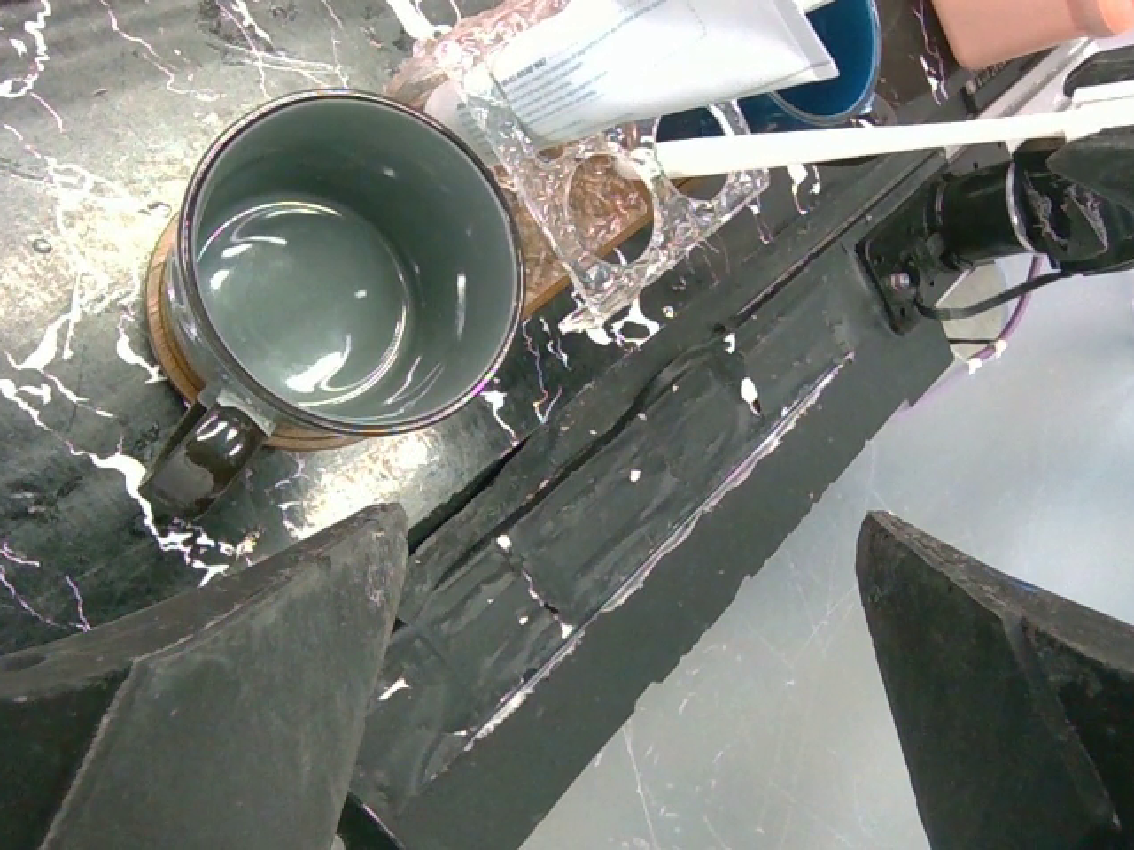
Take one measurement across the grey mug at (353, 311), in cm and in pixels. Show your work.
Actual span ≈ 8.8 cm
Endpoints: (164, 292), (513, 328)
Span in the image = √((513 - 164)² + (328 - 292)²) = 351 px
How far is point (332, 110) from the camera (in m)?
0.197
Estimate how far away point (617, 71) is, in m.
0.203
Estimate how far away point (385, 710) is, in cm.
31.8
